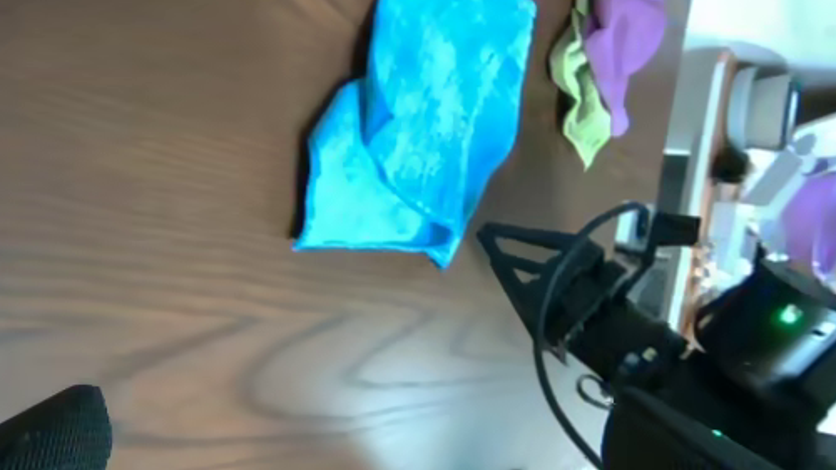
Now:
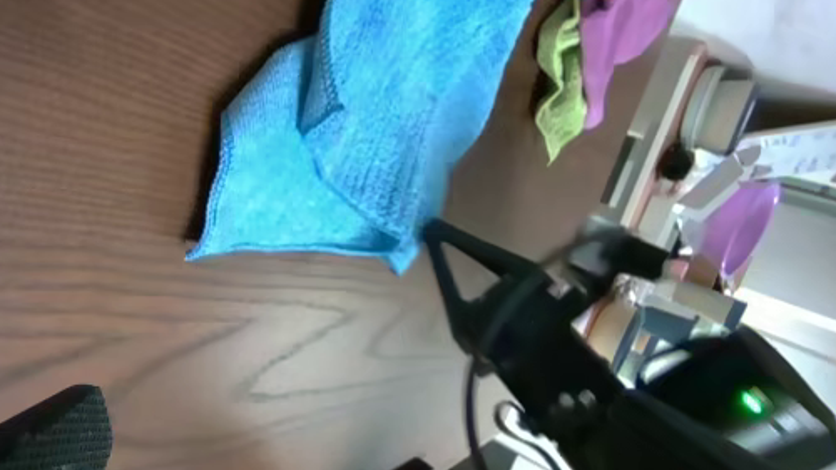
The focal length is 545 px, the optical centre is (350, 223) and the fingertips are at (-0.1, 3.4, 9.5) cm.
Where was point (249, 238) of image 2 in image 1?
[337, 236]
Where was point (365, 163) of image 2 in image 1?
[417, 170]
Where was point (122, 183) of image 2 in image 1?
[244, 196]
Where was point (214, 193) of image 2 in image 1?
[309, 192]
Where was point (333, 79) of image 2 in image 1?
[383, 102]
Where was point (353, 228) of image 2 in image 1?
[413, 229]
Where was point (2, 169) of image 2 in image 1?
[162, 187]
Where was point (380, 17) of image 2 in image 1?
[411, 58]
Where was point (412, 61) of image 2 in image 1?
[442, 90]
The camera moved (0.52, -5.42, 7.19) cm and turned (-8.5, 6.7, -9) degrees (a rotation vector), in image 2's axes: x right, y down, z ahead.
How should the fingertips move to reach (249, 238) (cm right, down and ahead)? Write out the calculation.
Same point in image 1: (337, 236)
Lens distortion: small
Corrected for the turn = (337, 236) rotated by (8.5, -6.7, 9) degrees = (277, 147)
Parallax in y = 147 − 238 = -91 px
Pixels from centre = 147 − 223 = -76 px
Depth = (focal length × move down − pixels from centre × move ahead) / parallax = (545 × (-5.42) − (-76) × 7.19) / (-91) = (-2953.9 − (-546.44)) / (-91) = -2407.46 / (-91) = 26.5 cm
Right of the camera = (x − centre x) × depth / focal length = (249 − 350) × 26.5 / 545 = -4.9 cm
Down from the camera = (y − centre y) × depth / focal length = (238 − 223) × 26.5 / 545 = 0.7 cm
From the fingertips = (right, down, depth) − fingertips = (-4.9, 0.7, 26.5) − (-0.1, 3.4, 9.5) = (-4.8, -2.7, 17.0) cm
Would the fingertips close on that exact spot? no
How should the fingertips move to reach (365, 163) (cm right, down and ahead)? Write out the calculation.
Same point in image 1: (417, 170)
Lens distortion: small
Corrected for the turn = (417, 170) rotated by (8.5, -6.7, 9) degrees = (368, 94)
Parallax in y = 94 − 163 = -69 px
Pixels from centre = 94 − 223 = -129 px
Depth = (focal length × move down − pixels from centre × move ahead) / parallax = (545 × (-5.42) − (-129) × 7.19) / (-69) = (-2953.9 − (-927.51)) / (-69) = -2026.39 / (-69) = 29.4 cm
Right of the camera = (x − centre x) × depth / focal length = (365 − 350) × 29.4 / 545 = 0.8 cm
Down from the camera = (y − centre y) × depth / focal length = (163 − 223) × 29.4 / 545 = -3.2 cm
From the fingertips = (right, down, depth) − fingertips = (0.8, -3.2, 29.4) − (-0.1, 3.4, 9.5) = (0.9, -6.6, 19.9) cm
Would the fingertips close on that exact spot? no
